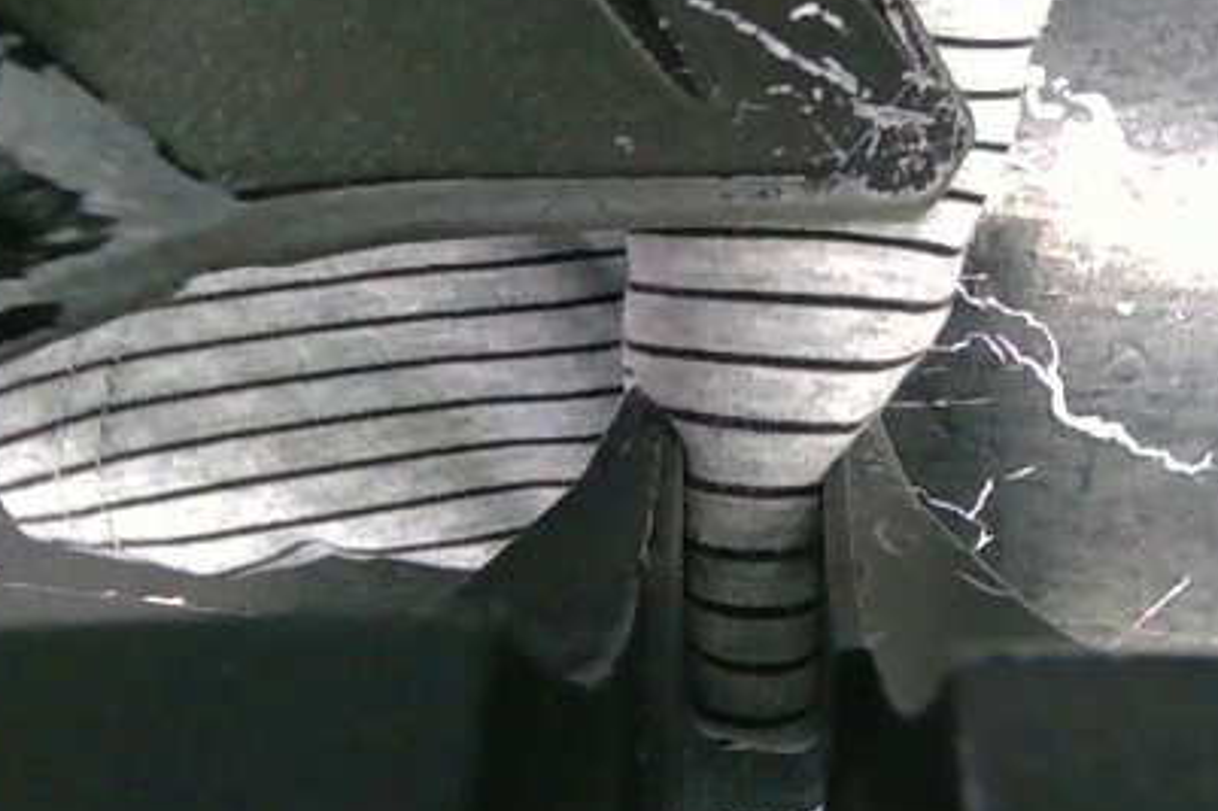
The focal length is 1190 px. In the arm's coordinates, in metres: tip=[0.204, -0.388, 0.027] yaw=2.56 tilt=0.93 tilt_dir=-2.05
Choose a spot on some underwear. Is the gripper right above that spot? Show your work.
Underwear: pixel (268, 405)
Spot straight below the gripper: (769, 431)
Offset right in the image ≈ -0.070 m
Offset up in the image ≈ 0.002 m
Image right, in the arm's axes = (cos(yaw), sin(yaw)) = (cos(2.56), sin(2.56)) = (-0.836, 0.549)
Image up, in the arm's axes = (-sin(yaw), cos(yaw)) = (-0.549, -0.836)
Move = offset right × image right + offset up × image up = -0.070 × (-0.836, 0.549) + 0.002 × (-0.549, -0.836) = (0.057, -0.040) m
Goal = tip + move = (0.204, -0.388) + (0.057, -0.040) = (0.261, -0.428) m
Distance to move = √(0.057² + (-0.040)²) = 0.070 m
Lined up (within 0.02 m)? 0.070 ≥ 0.02, so no
